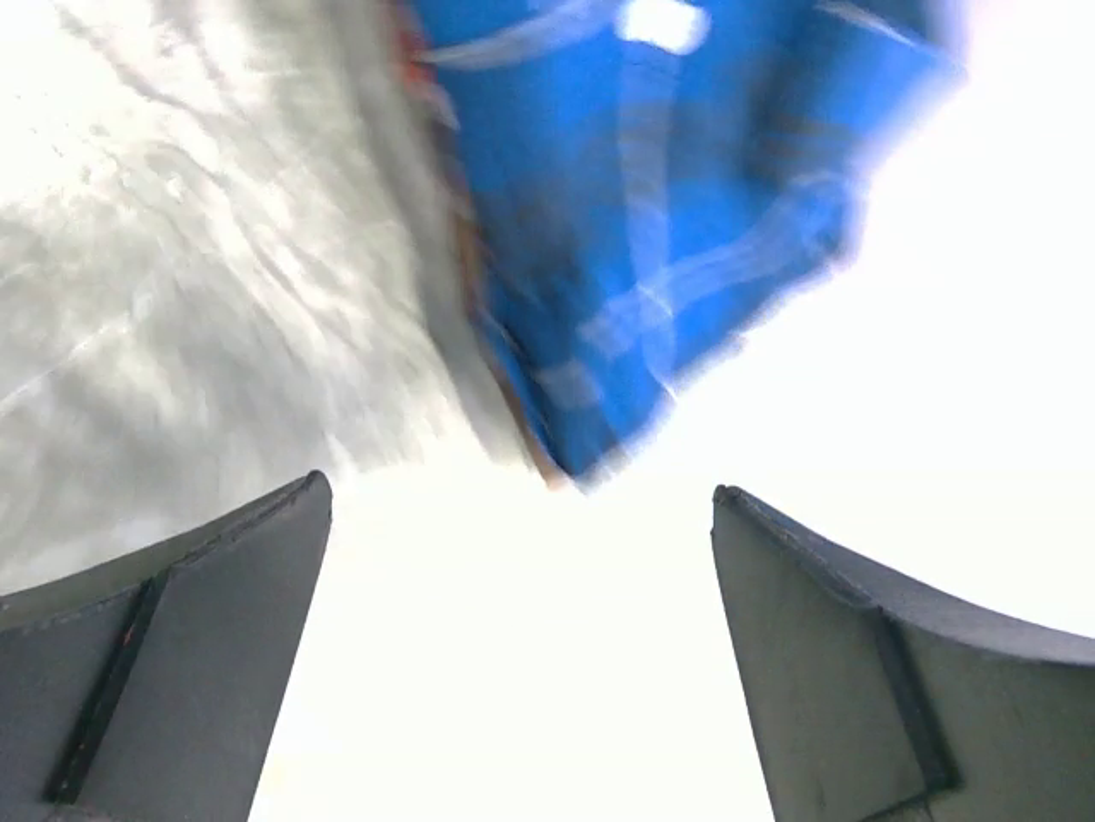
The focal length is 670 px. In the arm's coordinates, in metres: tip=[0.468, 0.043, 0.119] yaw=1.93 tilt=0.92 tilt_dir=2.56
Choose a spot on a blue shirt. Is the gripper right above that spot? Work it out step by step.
Blue shirt: at (685, 223)
Spot straight below the gripper: (297, 386)
Offset right in the picture ≈ 0.120 m
Offset up in the picture ≈ 0.046 m
Picture right, in the arm's axes = (cos(yaw), sin(yaw)) = (cos(1.93), sin(1.93)) = (-0.352, 0.936)
Picture up, in the arm's axes = (-sin(yaw), cos(yaw)) = (-0.936, -0.352)
Move = offset right × picture right + offset up × picture up = 0.120 × (-0.352, 0.936) + 0.046 × (-0.936, -0.352) = (-0.085, 0.096) m
Target = tip + move = (0.468, 0.043) + (-0.085, 0.096) = (0.383, 0.139) m
Distance to move = √((-0.085)² + 0.096²) = 0.128 m
Lined up (within 0.02 m)? 0.128 ≥ 0.02, so no
